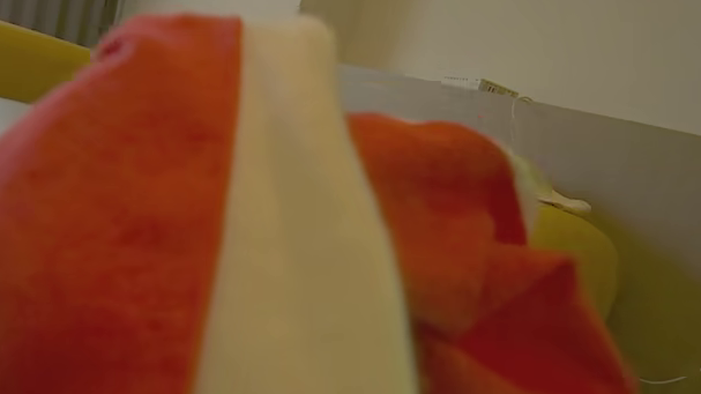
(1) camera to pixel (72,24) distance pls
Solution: Its depth is about 305.1 centimeters.
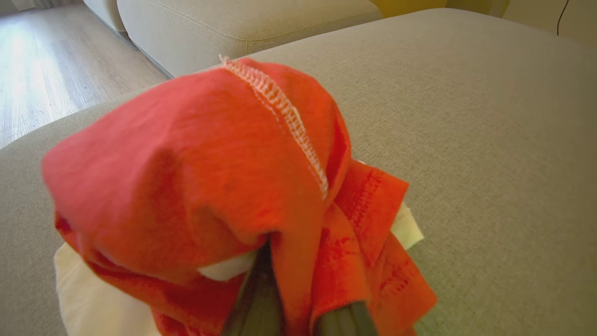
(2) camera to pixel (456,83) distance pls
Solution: Its depth is about 29.8 centimeters.
